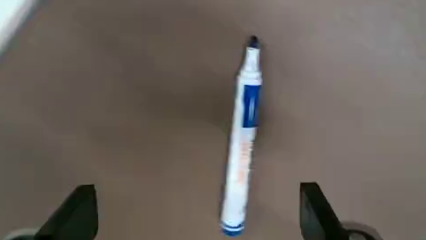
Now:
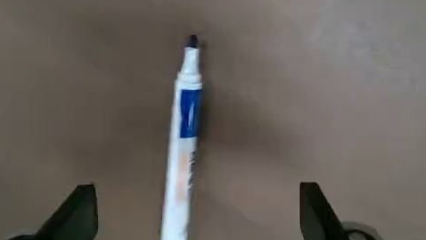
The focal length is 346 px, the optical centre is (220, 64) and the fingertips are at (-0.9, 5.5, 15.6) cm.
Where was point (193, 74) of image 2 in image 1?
[254, 71]
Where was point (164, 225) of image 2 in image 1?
[225, 203]
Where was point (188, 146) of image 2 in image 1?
[248, 135]
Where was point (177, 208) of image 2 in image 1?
[238, 189]
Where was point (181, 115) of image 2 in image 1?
[243, 107]
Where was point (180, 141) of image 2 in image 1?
[242, 130]
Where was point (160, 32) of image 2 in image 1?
[224, 33]
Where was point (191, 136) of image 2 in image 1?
[251, 126]
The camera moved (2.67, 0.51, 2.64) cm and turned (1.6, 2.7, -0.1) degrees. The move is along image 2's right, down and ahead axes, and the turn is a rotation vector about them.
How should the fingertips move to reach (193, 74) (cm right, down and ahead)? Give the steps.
Match in image 1: (254, 71)
Lens distortion: small
With the camera's turn undone = (254, 71) rotated by (-1.6, -2.7, 0.1) degrees = (238, 81)
Disparity in x = 238 - 193 = 45 px
Pixels from centre = 238 - 220 = 18 px
Depth = (focal length * move right - pixels from centre * move ahead) / disparity = (346 * 2.67 - 18 * 2.64) / 45 = (923.82 - 47.52) / 45 = 876.3 / 45 = 19.5 cm
Right of the camera = (x - centre x) * depth / focal length = (193 - 220) * 19.5 / 346 = -1.5 cm
Down from the camera = (y - centre y) * depth / focal length = (74 - 64) * 19.5 / 346 = 0.6 cm
From the fingertips = (right, down, depth) - fingertips = (-1.5, 0.6, 19.5) - (-0.9, 5.5, 15.6) = (-0.6, -4.9, 3.9) cm
Between the fingers? no
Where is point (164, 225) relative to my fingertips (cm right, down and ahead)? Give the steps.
Match in image 1: (225, 203)
Lens distortion: small
With the camera's turn undone = (225, 203) rotated by (-1.6, -2.7, 0.1) degrees = (208, 214)
Disparity in x = 208 - 164 = 44 px
Pixels from centre = 208 - 220 = -12 px
Depth = (focal length * move right - pixels from centre * move ahead) / disparity = (346 * 2.67 - (-12) * 2.64) / 44 = (923.82 - (-31.68)) / 44 = 955.5 / 44 = 21.7 cm
Right of the camera = (x - centre x) * depth / focal length = (164 - 220) * 21.7 / 346 = -3.5 cm
Down from the camera = (y - centre y) * depth / focal length = (225 - 64) * 21.7 / 346 = 10.1 cm
From the fingertips = (right, down, depth) - fingertips = (-3.5, 10.1, 21.7) - (-0.9, 5.5, 15.6) = (-2.6, 4.6, 6.1) cm
Between the fingers? no
